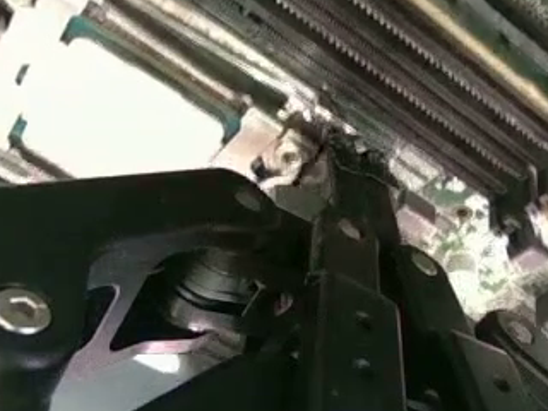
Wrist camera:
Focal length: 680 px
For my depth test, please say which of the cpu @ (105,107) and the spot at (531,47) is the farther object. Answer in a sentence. The farther one is the cpu @ (105,107).
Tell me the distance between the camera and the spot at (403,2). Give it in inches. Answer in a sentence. I'd estimate 5.0 inches.
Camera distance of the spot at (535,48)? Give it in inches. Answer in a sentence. That's 5.1 inches.
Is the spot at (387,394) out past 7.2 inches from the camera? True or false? False.
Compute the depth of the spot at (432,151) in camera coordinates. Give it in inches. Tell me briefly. Approximately 6.0 inches.
